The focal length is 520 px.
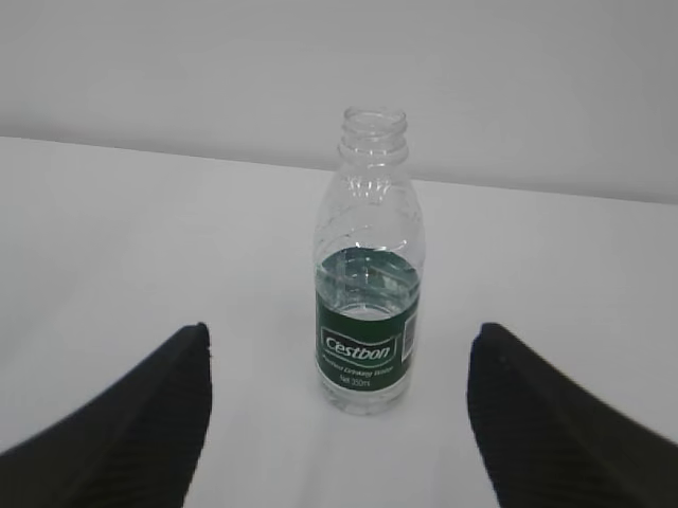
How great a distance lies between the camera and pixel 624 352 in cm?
34.9

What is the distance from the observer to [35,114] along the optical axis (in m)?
0.627

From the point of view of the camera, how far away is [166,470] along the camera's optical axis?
0.094 meters

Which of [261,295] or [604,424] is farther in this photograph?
[261,295]

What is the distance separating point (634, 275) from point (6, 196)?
1.899ft

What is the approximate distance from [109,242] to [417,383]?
0.964 ft

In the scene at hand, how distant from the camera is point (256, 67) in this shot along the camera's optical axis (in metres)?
0.535

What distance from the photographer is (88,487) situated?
65 millimetres

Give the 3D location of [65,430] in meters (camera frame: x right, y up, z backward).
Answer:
(-0.040, -0.029, -0.076)

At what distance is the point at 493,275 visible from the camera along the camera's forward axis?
16.42 inches

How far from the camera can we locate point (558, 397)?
0.085 m

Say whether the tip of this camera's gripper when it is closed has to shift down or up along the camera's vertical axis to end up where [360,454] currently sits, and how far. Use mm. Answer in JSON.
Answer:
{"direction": "down", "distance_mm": 96}

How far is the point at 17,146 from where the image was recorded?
2.021 ft

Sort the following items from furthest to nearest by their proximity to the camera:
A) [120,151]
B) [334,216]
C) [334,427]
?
1. [120,151]
2. [334,427]
3. [334,216]

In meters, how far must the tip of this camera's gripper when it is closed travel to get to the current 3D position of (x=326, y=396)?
0.207

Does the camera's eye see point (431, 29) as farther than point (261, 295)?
Yes

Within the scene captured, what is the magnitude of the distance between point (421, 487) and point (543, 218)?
300 mm

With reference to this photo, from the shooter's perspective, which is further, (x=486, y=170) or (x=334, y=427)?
(x=486, y=170)

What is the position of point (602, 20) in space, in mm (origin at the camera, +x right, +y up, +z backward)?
(223, 183, -448)

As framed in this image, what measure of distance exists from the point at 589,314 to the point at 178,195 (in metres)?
0.385

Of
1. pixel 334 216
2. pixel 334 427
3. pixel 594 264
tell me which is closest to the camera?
pixel 334 216

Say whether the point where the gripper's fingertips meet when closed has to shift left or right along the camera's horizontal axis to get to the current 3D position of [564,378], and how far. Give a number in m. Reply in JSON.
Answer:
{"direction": "right", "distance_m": 0.041}

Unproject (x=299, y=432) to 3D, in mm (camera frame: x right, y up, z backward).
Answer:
(-24, -114, -300)

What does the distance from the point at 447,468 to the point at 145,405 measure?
23.7cm

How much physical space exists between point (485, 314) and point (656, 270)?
0.157 metres

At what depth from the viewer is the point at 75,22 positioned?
1.789 ft

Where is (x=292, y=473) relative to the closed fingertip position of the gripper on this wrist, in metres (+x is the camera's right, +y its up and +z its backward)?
(-0.025, -0.102, -0.158)
